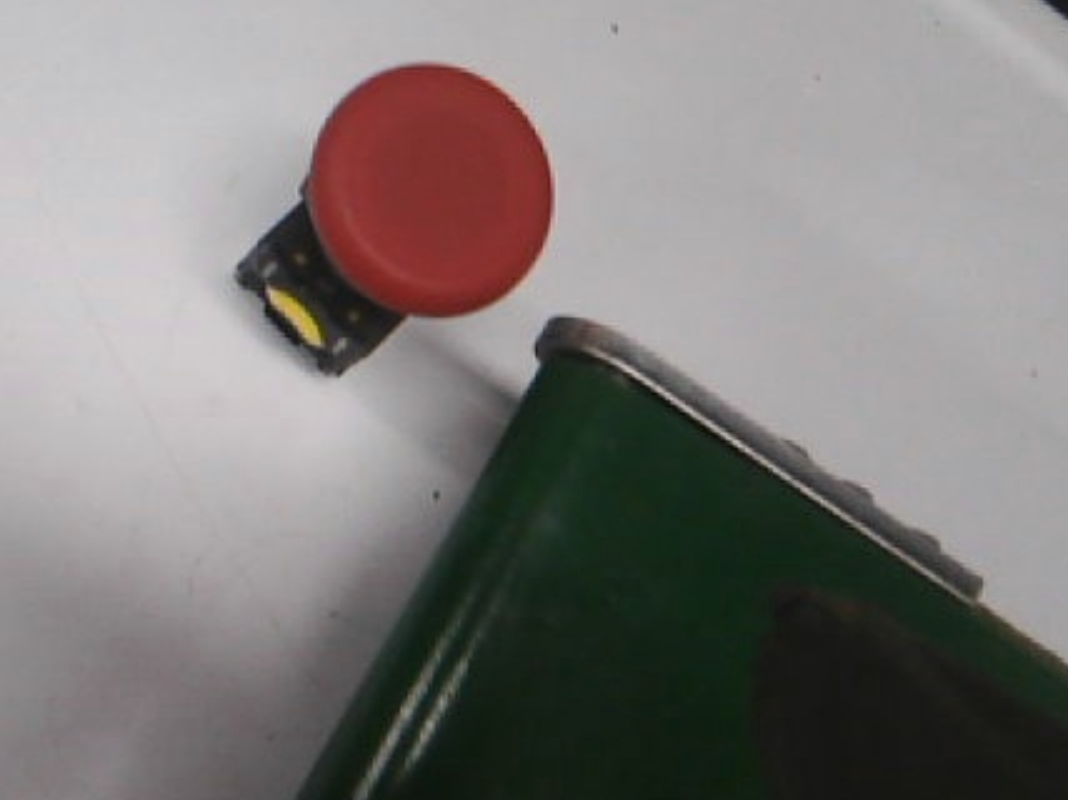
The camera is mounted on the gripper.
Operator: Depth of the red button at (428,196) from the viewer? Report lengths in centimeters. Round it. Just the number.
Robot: 19
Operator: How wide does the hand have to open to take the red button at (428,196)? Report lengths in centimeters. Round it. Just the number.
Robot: 4
